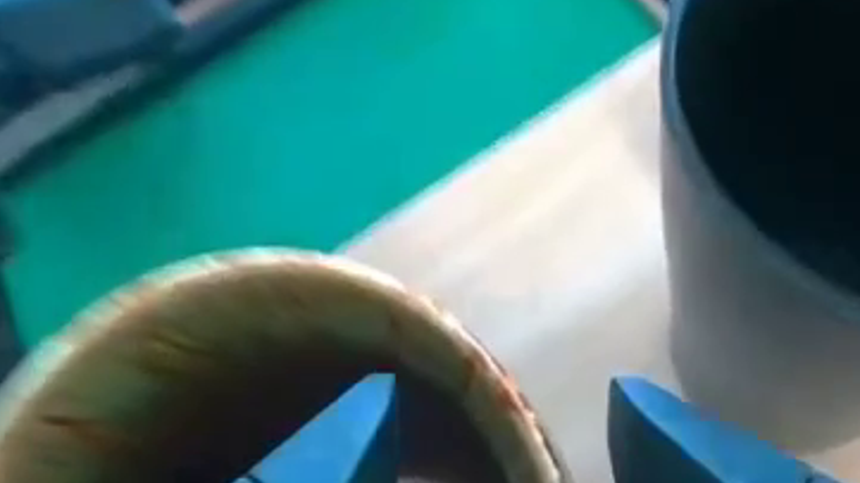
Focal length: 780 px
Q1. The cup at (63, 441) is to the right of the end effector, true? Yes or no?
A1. No.

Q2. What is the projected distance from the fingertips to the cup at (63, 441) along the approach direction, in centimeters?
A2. Around 1.4 centimeters.

